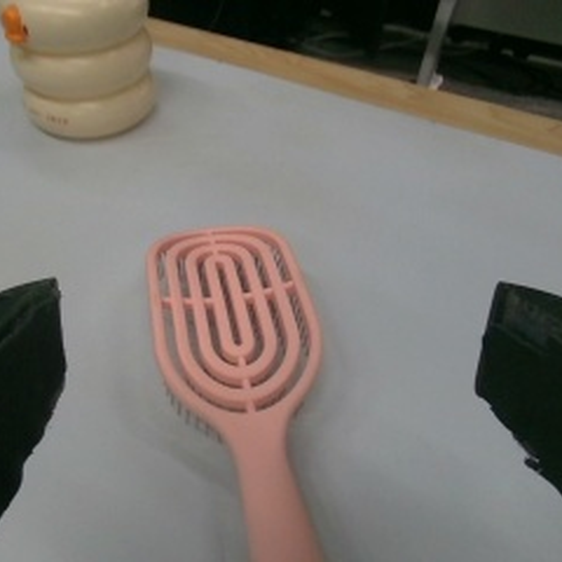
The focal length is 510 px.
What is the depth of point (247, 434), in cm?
19.9
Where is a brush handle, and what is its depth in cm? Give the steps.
Pixel: (272, 476)
Edges: (245, 500), (298, 490)
Size in pixels = √((298 - 245)² + (500 - 490)²) = 54 px
Physical size ≈ 2.0 cm
Depth = focal length × physical size / size in pixels = 510 × 2.0 / 54 = 18.9 cm
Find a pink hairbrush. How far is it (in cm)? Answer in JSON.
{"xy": [235, 324], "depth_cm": 23.2}
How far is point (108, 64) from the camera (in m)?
0.35
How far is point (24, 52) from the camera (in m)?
0.34
